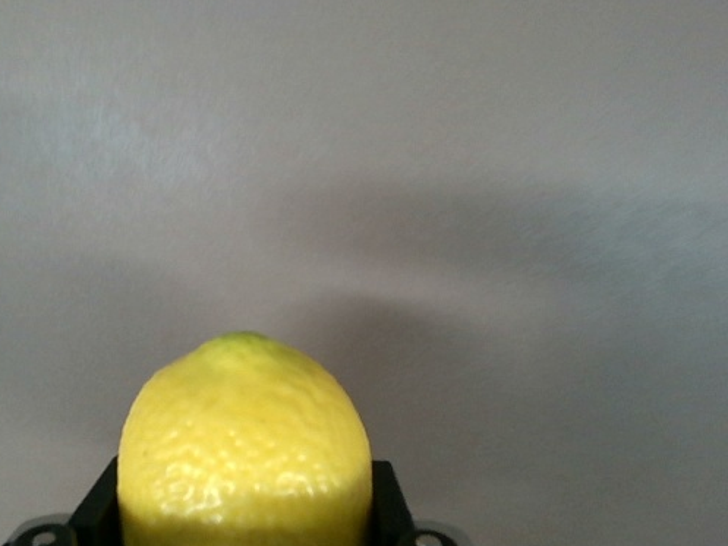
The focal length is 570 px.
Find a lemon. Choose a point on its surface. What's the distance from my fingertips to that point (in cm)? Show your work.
Where the fingertips would meet: at (251, 501), depth: about 16.4 cm
Lemon: at (245, 463), depth: about 12.4 cm
Ahead = object depth - fingertip depth = 12.4 - 16.4 = -4.0 cm
Right of the fingertips: about 0.1 cm
Down from the fingertips: about -2.4 cm
Straight-line distance = sqrt(ahead^2 + right^2 + down^2) = sqrt((-4.0)^2 + 0.1^2 + (-2.4)^2) = 4.7 cm
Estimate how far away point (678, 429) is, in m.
0.245
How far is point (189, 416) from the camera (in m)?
0.131
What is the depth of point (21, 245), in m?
0.250
